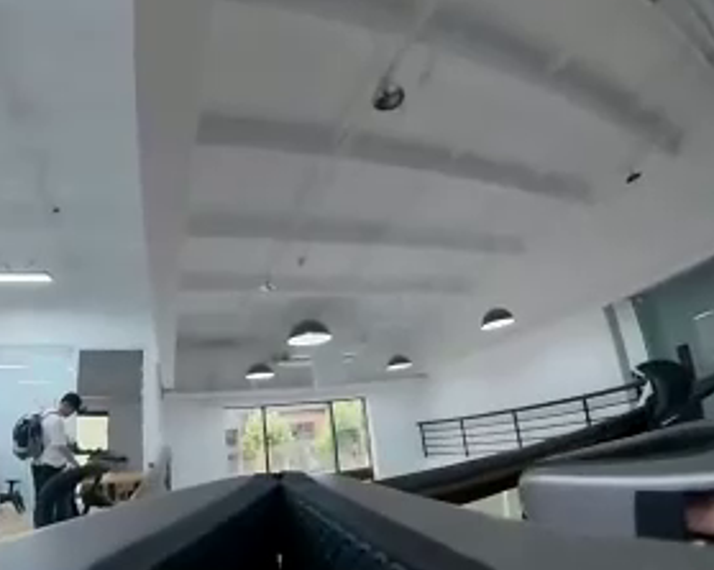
(1) Point (x=423, y=62): more than 2 m from the lens or not? (yes/no)
Solution: yes
(2) camera to point (x=500, y=11) distance pls
Answer in meters. Round it.
Solution: 2.7 m
(3) Can you estimate how far point (x=579, y=42) is from point (x=21, y=361) in meters? Round it.
Solution: 7.4 m
(4) i need the depth for point (x=431, y=100)
Answer in meters. Round it.
Solution: 3.6 m
(5) Guess how far point (x=612, y=129) is from the lens. Answer in meters. Round it.
Solution: 4.4 m
(6) So how much further back is point (x=380, y=325) than point (x=579, y=42), then in meters? Round it.
Solution: 6.0 m
(7) What depth does the camera see point (x=21, y=361) at in meters? Round it.
Solution: 4.0 m
(8) Using depth, how far is point (x=612, y=129) from point (x=431, y=100) in meters? Round it.
Solution: 2.6 m
